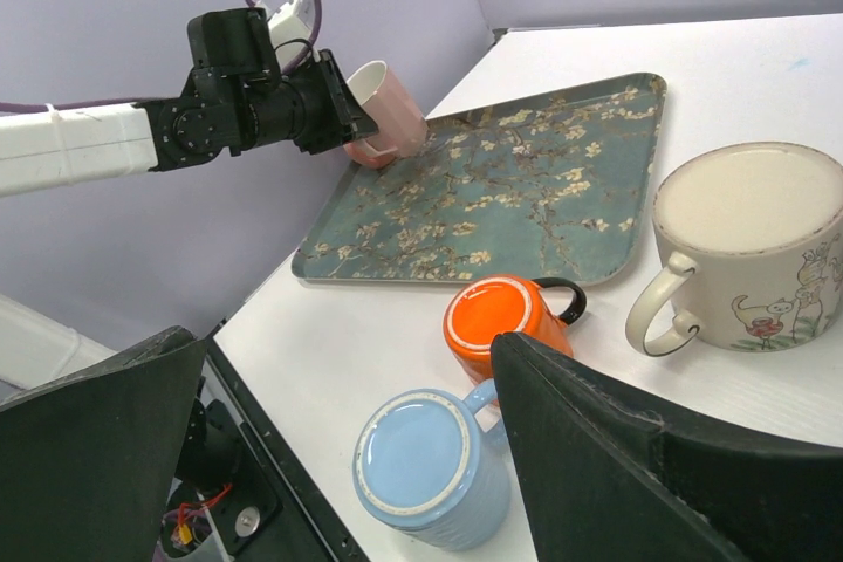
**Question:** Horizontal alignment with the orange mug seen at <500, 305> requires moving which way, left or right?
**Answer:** right

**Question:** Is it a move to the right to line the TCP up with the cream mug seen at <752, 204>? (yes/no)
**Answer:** yes

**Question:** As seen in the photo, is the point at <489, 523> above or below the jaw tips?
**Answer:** below

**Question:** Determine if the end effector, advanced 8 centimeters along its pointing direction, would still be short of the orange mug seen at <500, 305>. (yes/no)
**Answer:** yes

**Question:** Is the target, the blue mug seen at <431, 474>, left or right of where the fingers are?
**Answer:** right

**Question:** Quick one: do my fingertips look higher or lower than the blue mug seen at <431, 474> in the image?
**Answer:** higher

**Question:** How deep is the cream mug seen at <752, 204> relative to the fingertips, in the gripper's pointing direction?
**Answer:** 15.3 centimeters

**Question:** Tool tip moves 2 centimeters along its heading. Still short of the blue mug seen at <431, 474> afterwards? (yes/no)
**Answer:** yes

